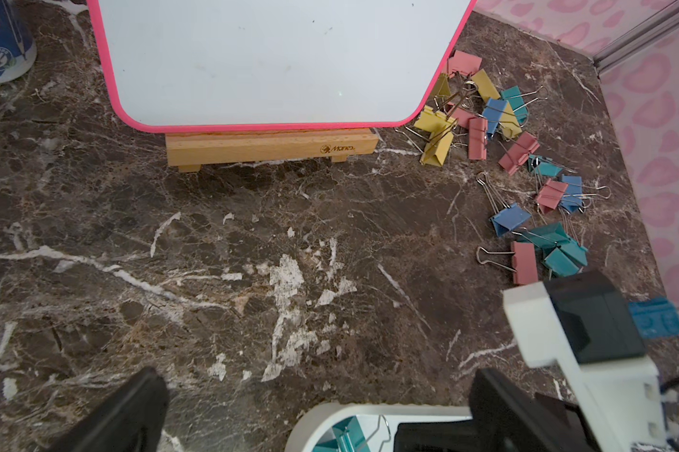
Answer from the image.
Operator: If this photo were flipped vertically, would the yellow clip at (x=439, y=145) appear on the left or right side of the gripper?
Robot: right
Operator: In a 180-degree rotated copy of this photo, is the gripper to the left of the yellow clip at (x=439, y=145)?
Robot: no
